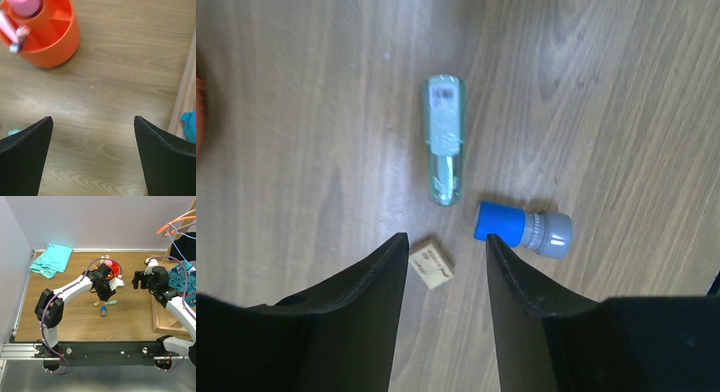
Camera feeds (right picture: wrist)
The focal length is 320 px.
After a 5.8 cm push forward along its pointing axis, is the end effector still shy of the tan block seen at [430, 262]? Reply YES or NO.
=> NO
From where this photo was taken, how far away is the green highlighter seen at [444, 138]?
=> 20.5 cm
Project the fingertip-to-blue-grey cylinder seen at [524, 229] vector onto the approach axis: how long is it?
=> 4.0 cm
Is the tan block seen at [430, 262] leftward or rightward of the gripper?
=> Left
